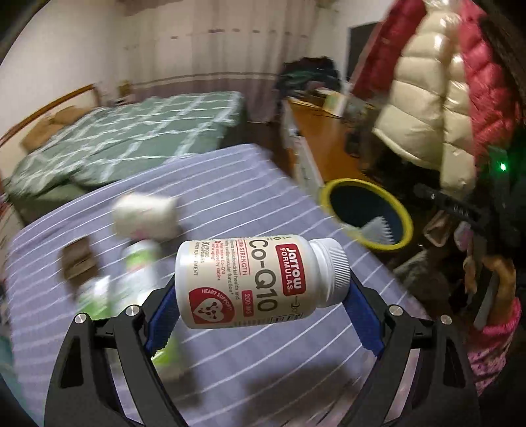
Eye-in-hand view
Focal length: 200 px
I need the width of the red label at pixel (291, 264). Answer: 1.1 cm
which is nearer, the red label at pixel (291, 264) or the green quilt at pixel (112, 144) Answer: the red label
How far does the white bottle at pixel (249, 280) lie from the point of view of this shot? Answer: 8.2 cm
